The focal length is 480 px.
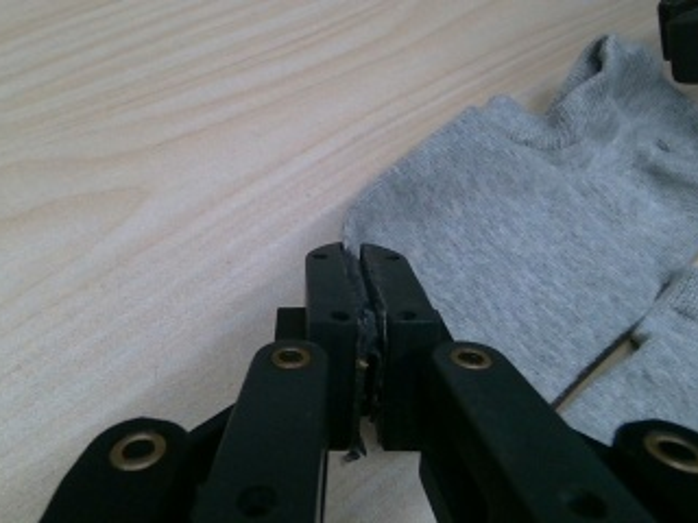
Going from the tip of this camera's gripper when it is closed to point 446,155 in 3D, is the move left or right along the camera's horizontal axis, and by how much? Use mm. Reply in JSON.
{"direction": "right", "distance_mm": 26}

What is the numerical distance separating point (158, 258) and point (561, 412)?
0.338 feet

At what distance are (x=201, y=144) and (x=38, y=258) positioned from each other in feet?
0.185

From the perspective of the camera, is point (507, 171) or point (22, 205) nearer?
point (22, 205)

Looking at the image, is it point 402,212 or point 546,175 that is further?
point 546,175

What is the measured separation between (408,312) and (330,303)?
1.3cm

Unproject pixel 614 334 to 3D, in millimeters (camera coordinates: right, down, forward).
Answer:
(62, 17, 117)

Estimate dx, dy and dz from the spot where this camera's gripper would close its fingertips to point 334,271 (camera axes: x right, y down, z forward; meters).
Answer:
(-0.003, -0.006, -0.022)

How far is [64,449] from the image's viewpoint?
0.098 metres

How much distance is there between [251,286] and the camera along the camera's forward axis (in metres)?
0.124

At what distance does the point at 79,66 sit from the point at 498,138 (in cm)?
13.7

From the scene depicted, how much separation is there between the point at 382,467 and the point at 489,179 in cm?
8.4

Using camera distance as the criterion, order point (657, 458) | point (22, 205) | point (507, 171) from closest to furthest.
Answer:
1. point (657, 458)
2. point (22, 205)
3. point (507, 171)

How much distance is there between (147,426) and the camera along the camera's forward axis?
60mm

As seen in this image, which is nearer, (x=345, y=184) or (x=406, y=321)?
(x=406, y=321)

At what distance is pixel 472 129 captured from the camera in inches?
5.72

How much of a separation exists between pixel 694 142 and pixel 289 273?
14.5cm

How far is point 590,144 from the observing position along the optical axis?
6.33 inches

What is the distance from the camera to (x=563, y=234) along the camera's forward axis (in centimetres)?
13.6

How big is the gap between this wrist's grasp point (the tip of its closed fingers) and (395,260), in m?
0.022

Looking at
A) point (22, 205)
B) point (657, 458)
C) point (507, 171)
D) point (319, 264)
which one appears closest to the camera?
point (657, 458)

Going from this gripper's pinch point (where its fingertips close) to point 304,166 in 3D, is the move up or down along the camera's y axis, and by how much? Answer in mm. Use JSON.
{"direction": "up", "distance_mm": 37}

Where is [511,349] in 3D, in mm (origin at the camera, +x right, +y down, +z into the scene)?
(36, 20, 110)

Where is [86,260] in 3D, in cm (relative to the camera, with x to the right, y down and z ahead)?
(-6.9, 0.0, 11.8)

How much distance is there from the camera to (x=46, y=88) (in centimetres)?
14.2

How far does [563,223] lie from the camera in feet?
0.455

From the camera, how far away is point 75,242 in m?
0.120
